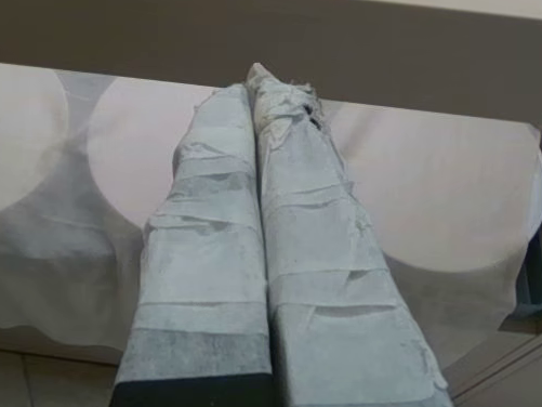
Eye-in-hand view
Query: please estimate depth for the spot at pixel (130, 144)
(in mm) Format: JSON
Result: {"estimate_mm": 762}
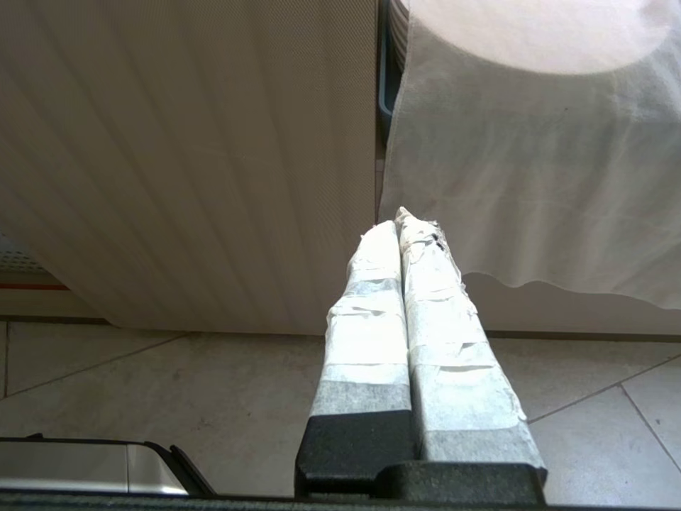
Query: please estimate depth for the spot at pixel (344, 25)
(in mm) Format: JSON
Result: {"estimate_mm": 278}
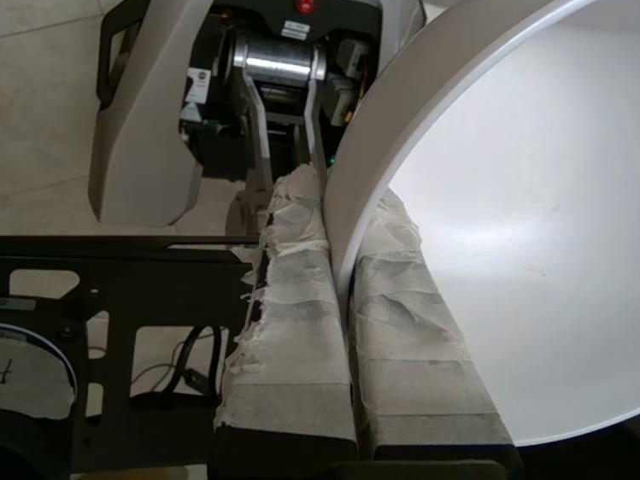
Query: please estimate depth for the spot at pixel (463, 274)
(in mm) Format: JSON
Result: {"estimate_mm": 173}
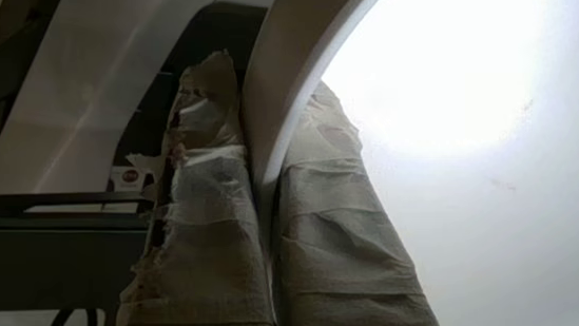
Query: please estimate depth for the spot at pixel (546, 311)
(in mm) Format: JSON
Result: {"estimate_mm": 179}
